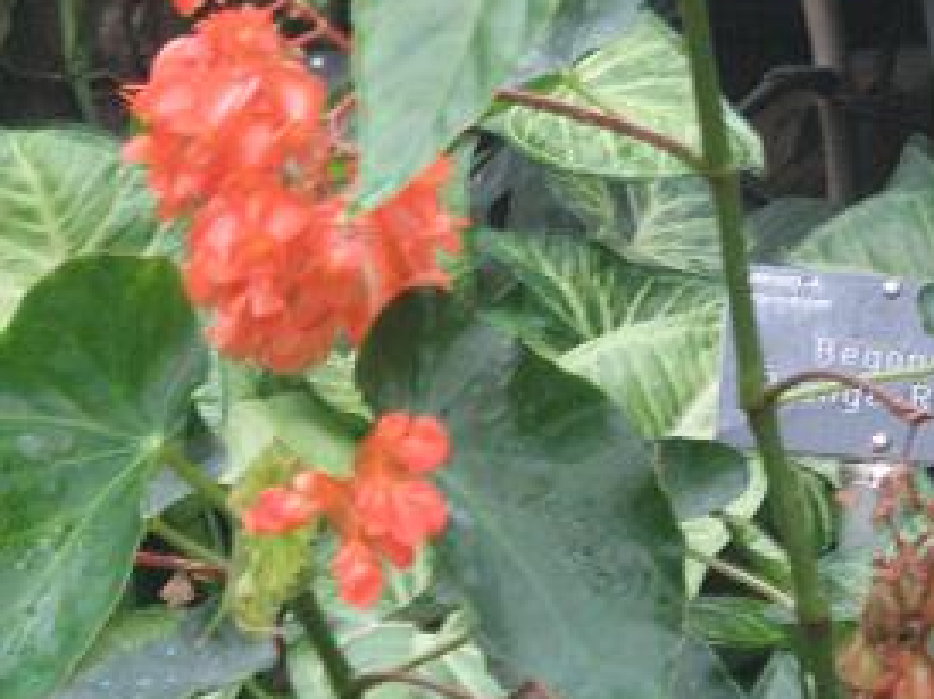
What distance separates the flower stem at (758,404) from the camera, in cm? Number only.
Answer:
116.2
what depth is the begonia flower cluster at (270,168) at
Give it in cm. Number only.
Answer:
107.6
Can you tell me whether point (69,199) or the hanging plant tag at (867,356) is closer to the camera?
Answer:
hanging plant tag at (867,356)
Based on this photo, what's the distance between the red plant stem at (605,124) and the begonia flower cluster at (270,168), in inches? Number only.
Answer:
3.8
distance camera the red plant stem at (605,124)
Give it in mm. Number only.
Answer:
1121
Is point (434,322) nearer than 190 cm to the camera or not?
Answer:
Yes
